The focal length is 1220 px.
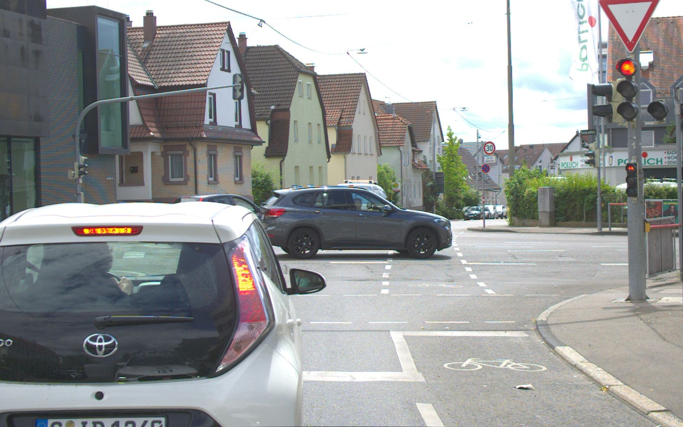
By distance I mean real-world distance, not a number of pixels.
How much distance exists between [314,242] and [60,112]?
77.5ft

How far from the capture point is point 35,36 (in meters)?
46.0

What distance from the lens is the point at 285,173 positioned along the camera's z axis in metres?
75.1

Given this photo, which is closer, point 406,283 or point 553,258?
point 406,283

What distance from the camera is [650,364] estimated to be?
1054 cm

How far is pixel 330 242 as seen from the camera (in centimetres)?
2683

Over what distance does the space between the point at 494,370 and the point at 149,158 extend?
5357 centimetres

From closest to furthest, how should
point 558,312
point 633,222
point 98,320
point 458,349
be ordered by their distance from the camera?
1. point 98,320
2. point 458,349
3. point 558,312
4. point 633,222

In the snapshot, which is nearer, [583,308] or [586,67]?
[583,308]

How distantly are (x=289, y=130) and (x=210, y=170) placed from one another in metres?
13.9

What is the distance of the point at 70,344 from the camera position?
190 inches

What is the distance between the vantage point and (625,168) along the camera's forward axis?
53623mm

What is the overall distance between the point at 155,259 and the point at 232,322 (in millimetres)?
428

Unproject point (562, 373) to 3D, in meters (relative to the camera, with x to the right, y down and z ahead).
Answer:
(1.96, 1.43, 10.71)

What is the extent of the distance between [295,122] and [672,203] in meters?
36.7

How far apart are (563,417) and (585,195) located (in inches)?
1550

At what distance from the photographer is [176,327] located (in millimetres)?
4866

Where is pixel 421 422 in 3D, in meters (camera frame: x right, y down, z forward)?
(0.55, 1.42, 8.15)

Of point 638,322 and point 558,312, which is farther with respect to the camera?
point 558,312

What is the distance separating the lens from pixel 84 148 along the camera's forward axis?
165 ft

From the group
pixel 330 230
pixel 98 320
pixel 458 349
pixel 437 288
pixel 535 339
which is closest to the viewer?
pixel 98 320

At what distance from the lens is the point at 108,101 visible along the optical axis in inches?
1864

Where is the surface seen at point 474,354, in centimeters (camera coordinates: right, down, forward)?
(131, 140, 1186)
